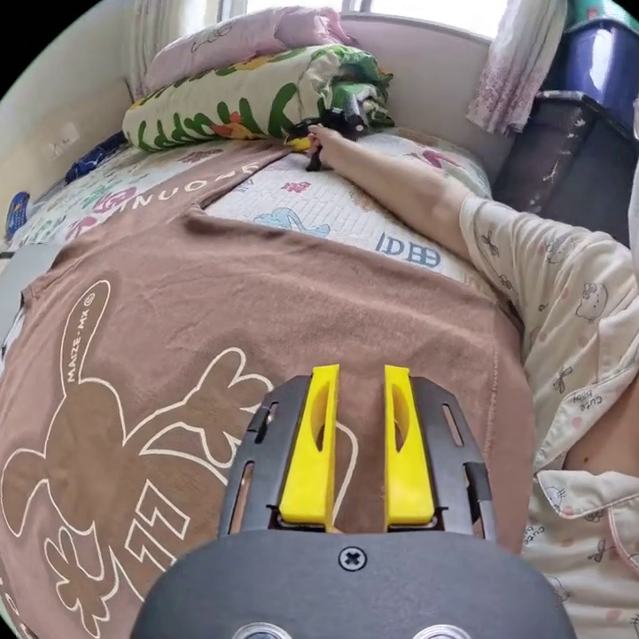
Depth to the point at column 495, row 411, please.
19.4 cm, roughly.
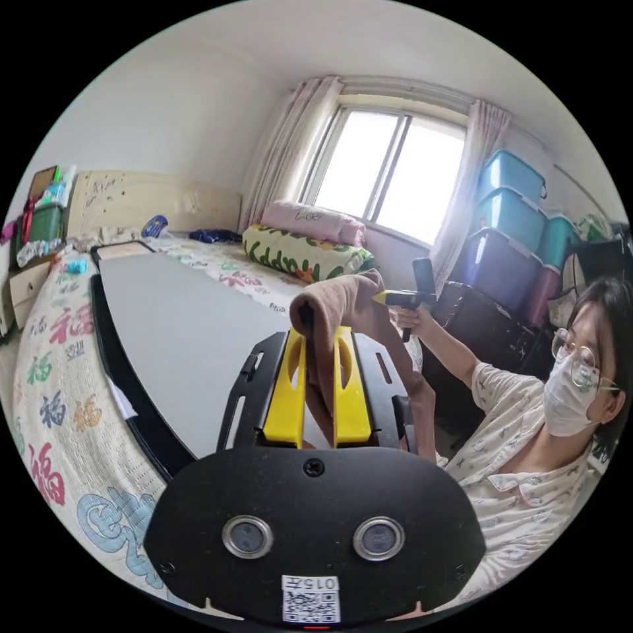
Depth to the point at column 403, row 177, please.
158.6 cm, roughly.
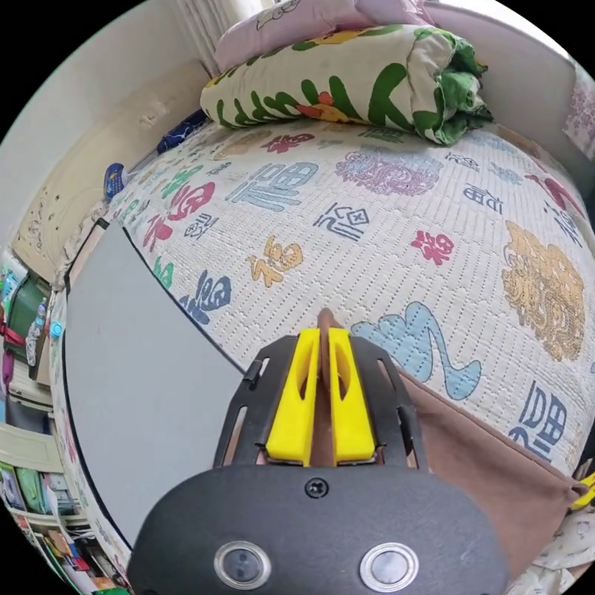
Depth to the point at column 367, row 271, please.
25.7 cm, roughly.
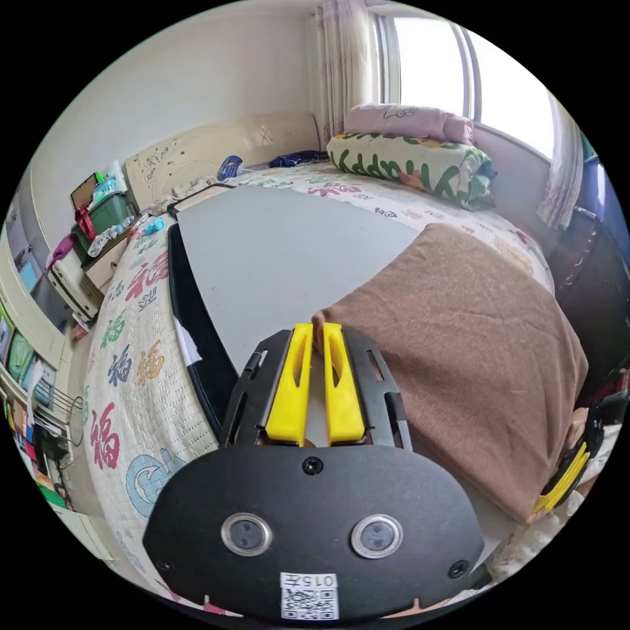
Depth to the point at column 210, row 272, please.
35.4 cm, roughly.
